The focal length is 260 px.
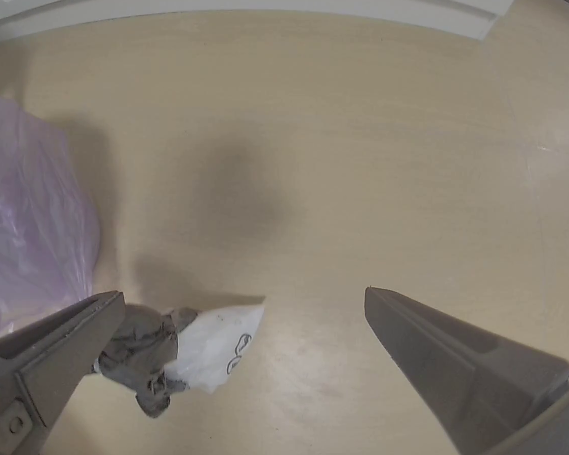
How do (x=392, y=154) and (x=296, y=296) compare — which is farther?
(x=392, y=154)

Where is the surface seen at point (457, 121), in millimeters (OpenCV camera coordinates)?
(291, -155, 375)

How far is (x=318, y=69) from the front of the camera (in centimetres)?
38.0

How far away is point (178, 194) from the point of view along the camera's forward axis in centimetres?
33.2

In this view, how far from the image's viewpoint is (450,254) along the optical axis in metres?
0.335

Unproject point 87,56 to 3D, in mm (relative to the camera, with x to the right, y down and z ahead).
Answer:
(-412, -343, 373)

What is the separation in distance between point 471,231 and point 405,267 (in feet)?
0.386

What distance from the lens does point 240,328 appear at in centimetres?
26.5

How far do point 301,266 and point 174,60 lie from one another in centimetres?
40.1

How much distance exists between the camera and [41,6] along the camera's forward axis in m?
0.310

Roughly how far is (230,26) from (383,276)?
49.3 centimetres

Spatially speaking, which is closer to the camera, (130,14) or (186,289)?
(186,289)

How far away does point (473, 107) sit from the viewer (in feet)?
1.257

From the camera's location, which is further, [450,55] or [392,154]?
[450,55]

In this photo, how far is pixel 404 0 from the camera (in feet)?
1.171

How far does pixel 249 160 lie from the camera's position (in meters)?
0.346

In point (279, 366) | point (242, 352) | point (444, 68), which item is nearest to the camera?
point (242, 352)

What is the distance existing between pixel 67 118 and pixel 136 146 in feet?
0.596

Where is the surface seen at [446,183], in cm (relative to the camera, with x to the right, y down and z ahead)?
(23.6, -5.3, 35.3)

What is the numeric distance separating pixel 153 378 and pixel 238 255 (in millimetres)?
184

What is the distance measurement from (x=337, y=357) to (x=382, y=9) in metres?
0.576

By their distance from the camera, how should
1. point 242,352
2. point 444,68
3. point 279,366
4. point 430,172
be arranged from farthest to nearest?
point 444,68 → point 430,172 → point 279,366 → point 242,352

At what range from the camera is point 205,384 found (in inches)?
9.76
